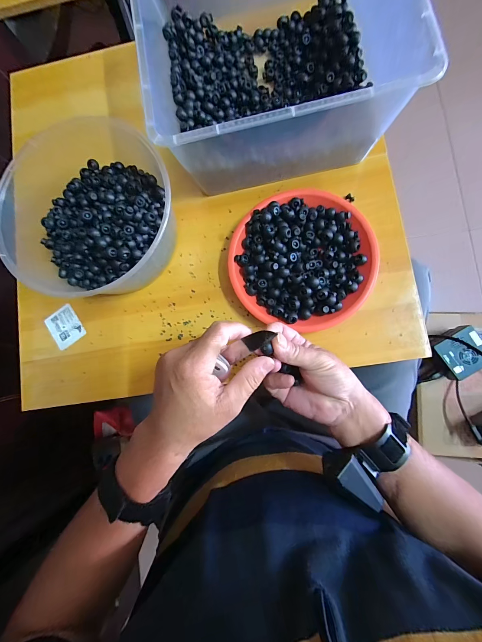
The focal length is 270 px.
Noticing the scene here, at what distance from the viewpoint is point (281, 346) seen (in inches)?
10.85

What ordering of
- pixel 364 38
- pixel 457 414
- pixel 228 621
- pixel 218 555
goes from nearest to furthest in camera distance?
pixel 228 621
pixel 218 555
pixel 364 38
pixel 457 414

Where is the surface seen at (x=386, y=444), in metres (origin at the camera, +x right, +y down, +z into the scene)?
(0.149, 0.126, 0.280)

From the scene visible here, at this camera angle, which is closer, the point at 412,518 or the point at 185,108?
the point at 412,518

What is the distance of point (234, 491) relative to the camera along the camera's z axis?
0.992ft

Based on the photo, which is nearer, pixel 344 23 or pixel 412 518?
pixel 412 518

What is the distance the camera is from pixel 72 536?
0.870ft

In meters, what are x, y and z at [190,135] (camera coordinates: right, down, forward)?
(-0.051, -0.189, 0.280)

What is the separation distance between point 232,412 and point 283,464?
12.7cm

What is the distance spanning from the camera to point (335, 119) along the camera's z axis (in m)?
0.323

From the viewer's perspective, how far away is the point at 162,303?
413 mm

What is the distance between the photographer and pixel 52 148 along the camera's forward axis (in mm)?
410

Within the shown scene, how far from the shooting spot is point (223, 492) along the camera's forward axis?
1.008ft

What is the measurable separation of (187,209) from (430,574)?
1.583 feet

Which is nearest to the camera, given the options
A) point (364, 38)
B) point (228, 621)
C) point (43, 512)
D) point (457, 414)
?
point (228, 621)

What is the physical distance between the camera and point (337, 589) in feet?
0.655

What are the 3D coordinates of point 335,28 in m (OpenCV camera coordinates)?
(0.129, -0.399, 0.373)

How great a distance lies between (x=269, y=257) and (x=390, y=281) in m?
0.172

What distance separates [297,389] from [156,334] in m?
0.222

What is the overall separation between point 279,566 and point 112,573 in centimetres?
16.0

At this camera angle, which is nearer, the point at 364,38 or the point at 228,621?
the point at 228,621

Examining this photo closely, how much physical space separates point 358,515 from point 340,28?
60.9 centimetres

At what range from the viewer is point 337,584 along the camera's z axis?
0.671 feet
